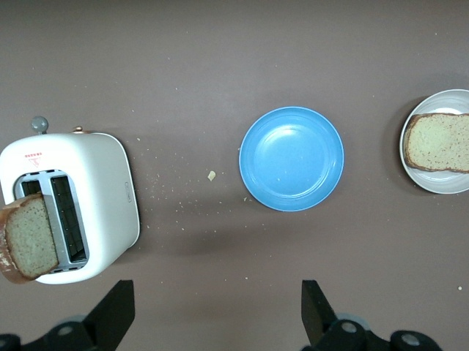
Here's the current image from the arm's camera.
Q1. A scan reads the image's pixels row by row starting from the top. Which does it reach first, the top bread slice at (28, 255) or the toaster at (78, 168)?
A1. the toaster

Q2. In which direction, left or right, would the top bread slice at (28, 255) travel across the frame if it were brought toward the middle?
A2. right

